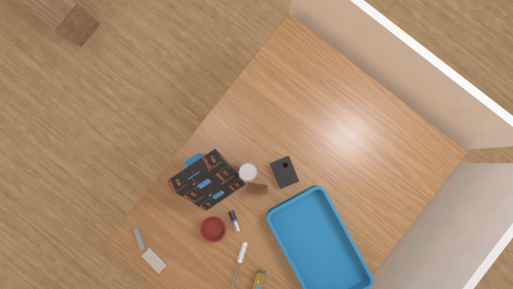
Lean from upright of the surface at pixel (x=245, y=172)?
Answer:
90 degrees
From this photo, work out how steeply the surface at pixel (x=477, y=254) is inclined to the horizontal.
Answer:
90 degrees
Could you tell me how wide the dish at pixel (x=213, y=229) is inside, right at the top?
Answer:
0.070 metres
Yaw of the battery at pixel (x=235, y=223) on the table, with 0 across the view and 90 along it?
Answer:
68 degrees
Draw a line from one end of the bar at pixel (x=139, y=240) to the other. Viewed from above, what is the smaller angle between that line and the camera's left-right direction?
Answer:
71 degrees
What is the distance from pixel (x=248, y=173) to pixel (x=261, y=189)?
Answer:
0.126 metres
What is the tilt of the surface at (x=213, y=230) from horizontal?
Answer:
1 degree
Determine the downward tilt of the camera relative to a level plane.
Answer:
86 degrees
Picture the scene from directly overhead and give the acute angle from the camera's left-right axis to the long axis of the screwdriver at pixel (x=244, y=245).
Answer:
73 degrees
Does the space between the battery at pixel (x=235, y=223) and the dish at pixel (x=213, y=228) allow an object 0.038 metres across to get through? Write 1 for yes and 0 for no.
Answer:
0
